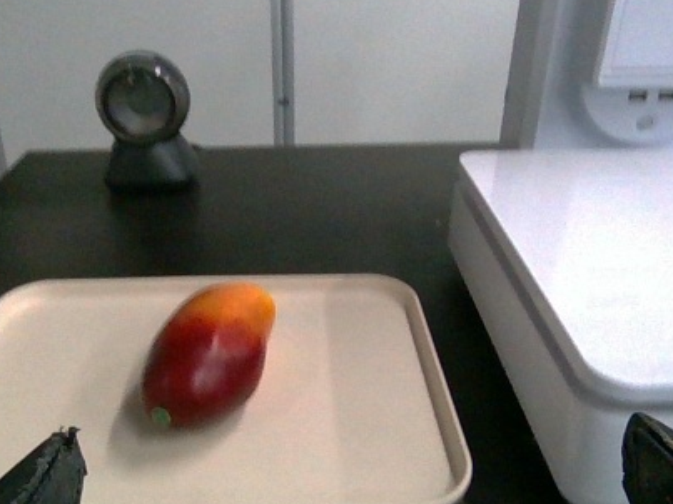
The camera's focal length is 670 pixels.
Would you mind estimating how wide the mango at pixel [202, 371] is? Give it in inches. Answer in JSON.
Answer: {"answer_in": 2.5}
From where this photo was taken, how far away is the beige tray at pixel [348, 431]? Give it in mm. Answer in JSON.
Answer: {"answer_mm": 379}
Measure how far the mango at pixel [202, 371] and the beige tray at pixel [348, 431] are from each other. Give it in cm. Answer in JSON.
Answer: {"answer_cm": 9.0}
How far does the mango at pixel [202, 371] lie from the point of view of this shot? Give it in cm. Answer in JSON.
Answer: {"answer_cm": 35.6}
